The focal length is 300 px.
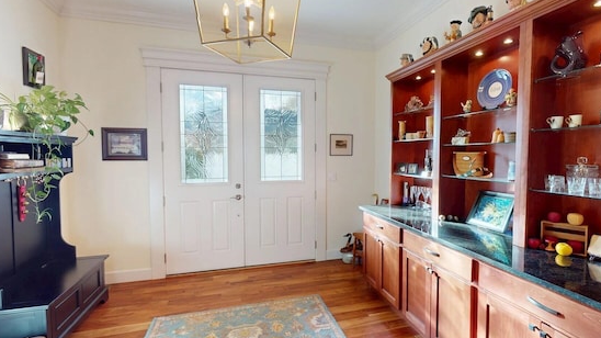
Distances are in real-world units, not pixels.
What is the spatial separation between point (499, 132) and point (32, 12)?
3.98 m

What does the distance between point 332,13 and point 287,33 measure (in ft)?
1.96

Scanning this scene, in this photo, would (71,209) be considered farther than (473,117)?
Yes

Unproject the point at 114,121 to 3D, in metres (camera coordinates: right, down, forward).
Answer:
(-1.98, -0.51, 3.33)

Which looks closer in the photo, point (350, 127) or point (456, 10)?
point (456, 10)

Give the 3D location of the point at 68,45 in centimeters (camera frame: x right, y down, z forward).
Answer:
(-236, -126, 319)

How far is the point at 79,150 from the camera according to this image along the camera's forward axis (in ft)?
10.7

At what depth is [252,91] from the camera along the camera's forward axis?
363 centimetres

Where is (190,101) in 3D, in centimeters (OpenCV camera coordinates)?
(-125, -78, 350)

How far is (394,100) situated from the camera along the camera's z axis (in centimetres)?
309

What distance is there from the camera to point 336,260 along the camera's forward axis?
3969 mm

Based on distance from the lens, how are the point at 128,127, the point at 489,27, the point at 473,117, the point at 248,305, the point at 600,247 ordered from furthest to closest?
the point at 128,127 > the point at 248,305 > the point at 473,117 > the point at 489,27 > the point at 600,247

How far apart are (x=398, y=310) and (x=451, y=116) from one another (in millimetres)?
1648

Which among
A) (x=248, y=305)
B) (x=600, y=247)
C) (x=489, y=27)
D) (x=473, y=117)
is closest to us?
(x=600, y=247)

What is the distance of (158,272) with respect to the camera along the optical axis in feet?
11.5

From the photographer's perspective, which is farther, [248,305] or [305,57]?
[305,57]

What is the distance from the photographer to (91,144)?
3285mm

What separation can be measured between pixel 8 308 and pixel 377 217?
2739mm

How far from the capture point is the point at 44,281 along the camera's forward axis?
2436mm

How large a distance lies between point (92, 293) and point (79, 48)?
95.4 inches

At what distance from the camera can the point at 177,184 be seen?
11.5ft

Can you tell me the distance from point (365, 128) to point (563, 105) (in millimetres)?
2428

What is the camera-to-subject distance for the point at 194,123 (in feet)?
11.6
